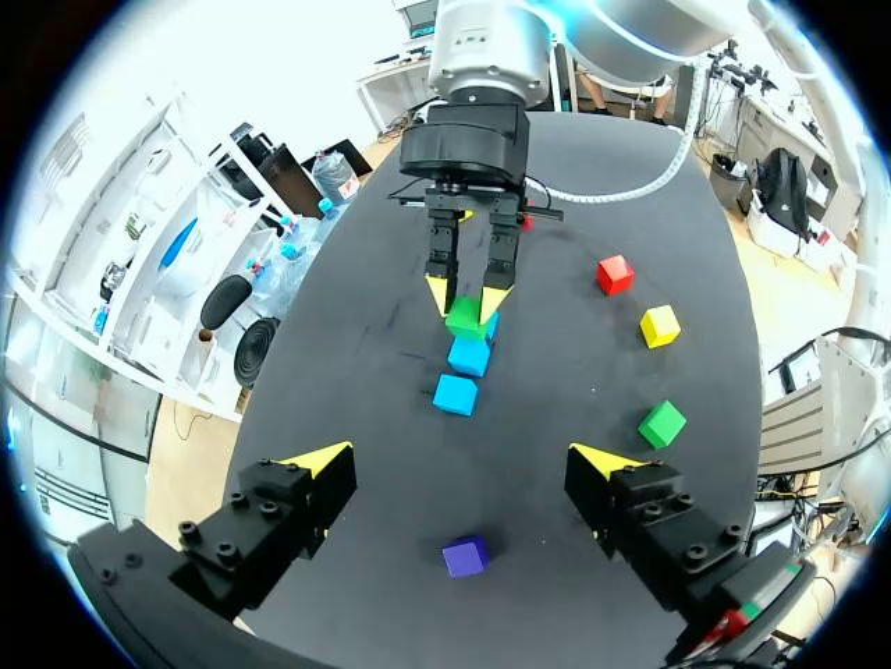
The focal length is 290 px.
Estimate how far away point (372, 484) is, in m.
0.275
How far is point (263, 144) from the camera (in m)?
1.238
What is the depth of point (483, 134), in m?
0.133
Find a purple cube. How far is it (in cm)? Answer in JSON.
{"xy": [465, 556], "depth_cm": 19.8}
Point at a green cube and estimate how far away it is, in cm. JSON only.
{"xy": [666, 421], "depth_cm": 20.1}
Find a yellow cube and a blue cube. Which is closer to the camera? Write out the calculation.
Yellow cube: pixel (660, 326), depth ≈ 23.5 cm
Blue cube: pixel (455, 393), depth ≈ 26.6 cm
Depths: 23.5 < 26.6
Closer to the camera: yellow cube
